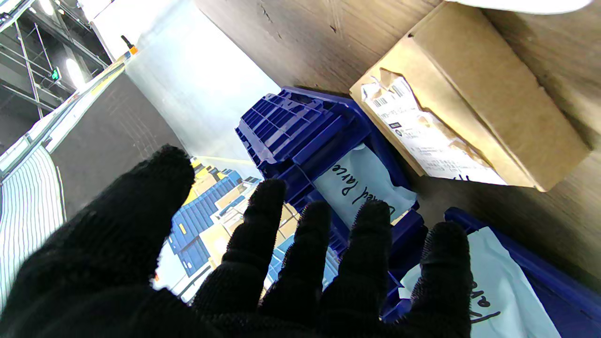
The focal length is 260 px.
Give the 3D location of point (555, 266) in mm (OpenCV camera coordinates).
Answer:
(225, 79, 212)

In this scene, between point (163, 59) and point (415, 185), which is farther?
point (163, 59)

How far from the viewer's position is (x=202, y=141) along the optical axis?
742 mm

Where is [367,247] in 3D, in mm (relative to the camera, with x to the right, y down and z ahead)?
(37, 34, 118)

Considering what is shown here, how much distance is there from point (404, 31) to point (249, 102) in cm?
59.7

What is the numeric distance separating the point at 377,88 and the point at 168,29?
0.949 meters

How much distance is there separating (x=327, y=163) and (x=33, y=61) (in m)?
6.602

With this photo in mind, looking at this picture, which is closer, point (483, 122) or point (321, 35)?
point (483, 122)

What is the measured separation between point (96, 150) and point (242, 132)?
675 millimetres

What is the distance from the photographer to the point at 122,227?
2.33 inches

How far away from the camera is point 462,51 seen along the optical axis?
0.121 metres

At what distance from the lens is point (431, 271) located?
10.7 centimetres

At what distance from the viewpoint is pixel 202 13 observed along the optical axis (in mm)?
846

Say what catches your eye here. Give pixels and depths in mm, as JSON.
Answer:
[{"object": "torn white label", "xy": [422, 135], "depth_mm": 179}]

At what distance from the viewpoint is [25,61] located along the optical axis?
4.419 meters

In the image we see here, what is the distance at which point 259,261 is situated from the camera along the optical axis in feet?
0.371

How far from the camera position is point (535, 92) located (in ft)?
0.397

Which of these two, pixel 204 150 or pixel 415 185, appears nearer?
pixel 415 185
